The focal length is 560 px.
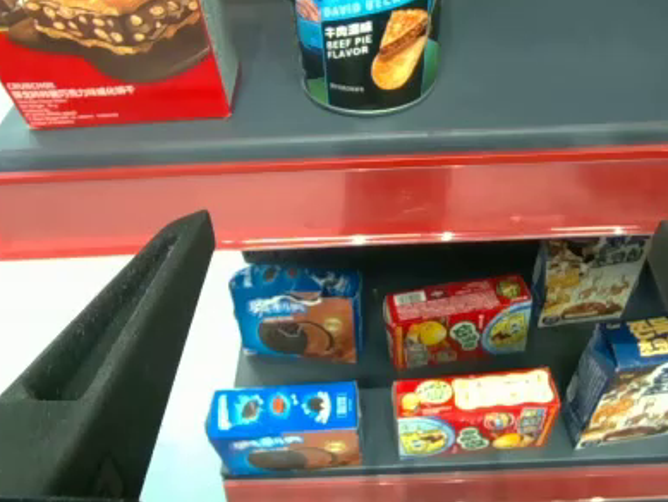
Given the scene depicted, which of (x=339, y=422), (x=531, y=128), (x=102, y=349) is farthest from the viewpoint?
(x=339, y=422)

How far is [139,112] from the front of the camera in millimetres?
264

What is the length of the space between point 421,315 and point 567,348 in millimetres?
180

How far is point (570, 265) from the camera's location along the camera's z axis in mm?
556

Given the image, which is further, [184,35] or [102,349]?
[184,35]

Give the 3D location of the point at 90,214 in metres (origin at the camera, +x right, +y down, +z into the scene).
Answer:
(-0.108, -0.016, 0.263)

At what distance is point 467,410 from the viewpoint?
0.50 m

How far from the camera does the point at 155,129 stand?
26.1cm

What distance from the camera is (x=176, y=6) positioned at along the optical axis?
0.23m

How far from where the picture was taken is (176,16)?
0.777 ft

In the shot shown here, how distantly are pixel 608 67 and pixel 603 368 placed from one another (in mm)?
289

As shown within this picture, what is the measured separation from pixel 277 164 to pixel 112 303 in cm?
15.5

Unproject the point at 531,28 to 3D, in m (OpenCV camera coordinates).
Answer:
(0.108, -0.120, 0.297)

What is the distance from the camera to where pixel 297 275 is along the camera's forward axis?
0.61 m

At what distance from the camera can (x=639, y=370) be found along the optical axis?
1.442ft

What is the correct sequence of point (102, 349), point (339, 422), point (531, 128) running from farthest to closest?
point (339, 422) > point (531, 128) > point (102, 349)

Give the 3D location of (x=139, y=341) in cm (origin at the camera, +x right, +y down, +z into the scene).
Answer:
(-3.1, 1.5, 9.4)

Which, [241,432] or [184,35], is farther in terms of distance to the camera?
[241,432]

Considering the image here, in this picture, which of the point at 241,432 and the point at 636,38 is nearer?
the point at 636,38

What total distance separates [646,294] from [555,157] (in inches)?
19.18

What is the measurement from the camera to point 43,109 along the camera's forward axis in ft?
0.88

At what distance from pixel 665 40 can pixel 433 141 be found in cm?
15.5

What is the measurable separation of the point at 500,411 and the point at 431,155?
13.53 inches
